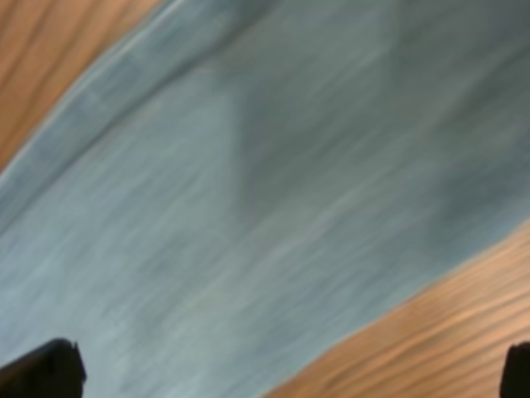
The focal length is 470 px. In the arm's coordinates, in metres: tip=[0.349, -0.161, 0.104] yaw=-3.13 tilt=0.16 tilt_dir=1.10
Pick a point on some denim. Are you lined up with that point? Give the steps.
Denim: pixel (352, 105)
Where the gripper would land: (314, 131)
Gap right in the picture: about 0.014 m
Gap up in the picture: about 0.012 m
Picture right, in the arm's axes = (cos(yaw), sin(yaw)) = (cos(-3.13), sin(-3.13)) = (-1.000, -0.012)
Picture up, in the arm's axes = (-sin(yaw), cos(yaw)) = (0.012, -1.000)
Move = gap right * picture right + gap up * picture up = 0.014 * (-1.000, -0.012) + 0.012 * (0.012, -1.000) = (-0.014, -0.012) m
Target = tip + move = (0.349, -0.161) + (-0.014, -0.012) = (0.335, -0.173) m
Distance to move = sqrt((-0.014)^2 + (-0.012)^2) = 0.018 m
Lined up (within 0.02 m)? 0.018 < 0.02, so yes
